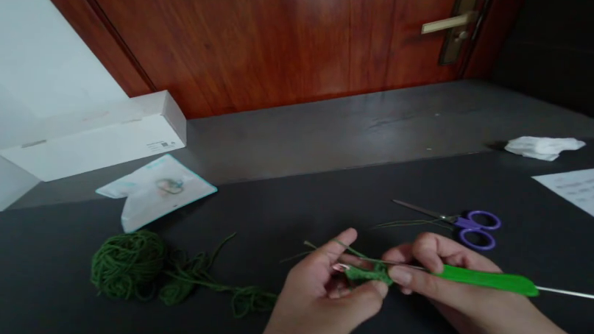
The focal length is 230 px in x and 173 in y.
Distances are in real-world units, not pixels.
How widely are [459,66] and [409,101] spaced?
0.226 metres

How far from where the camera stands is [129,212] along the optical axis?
387mm

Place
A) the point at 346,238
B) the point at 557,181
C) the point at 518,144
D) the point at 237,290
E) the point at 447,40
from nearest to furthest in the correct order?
1. the point at 346,238
2. the point at 237,290
3. the point at 557,181
4. the point at 518,144
5. the point at 447,40

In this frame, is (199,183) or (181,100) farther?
(181,100)

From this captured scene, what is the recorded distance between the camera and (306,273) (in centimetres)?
19.4

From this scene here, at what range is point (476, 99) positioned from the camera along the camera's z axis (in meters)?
0.596

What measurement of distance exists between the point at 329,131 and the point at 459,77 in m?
0.515

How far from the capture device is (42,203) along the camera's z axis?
449mm

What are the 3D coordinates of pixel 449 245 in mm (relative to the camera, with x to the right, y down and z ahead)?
(126, 85, 212)

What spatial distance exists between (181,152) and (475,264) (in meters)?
0.591

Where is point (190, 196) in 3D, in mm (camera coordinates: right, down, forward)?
(-193, 69, 414)

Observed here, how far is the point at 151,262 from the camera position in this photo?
0.295m

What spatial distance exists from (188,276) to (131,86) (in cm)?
68.8

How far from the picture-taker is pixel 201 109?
0.742 m

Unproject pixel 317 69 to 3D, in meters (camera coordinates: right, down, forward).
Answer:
(0.058, -0.377, 0.653)

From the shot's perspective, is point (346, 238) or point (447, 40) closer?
point (346, 238)

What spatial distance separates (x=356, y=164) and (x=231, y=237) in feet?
0.884

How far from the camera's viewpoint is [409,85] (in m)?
0.742

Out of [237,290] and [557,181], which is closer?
[237,290]

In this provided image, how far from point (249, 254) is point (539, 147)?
0.487 m

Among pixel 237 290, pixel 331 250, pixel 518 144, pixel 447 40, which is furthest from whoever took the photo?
pixel 447 40

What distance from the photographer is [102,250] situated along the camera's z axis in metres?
0.298

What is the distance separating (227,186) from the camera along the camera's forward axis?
435 millimetres
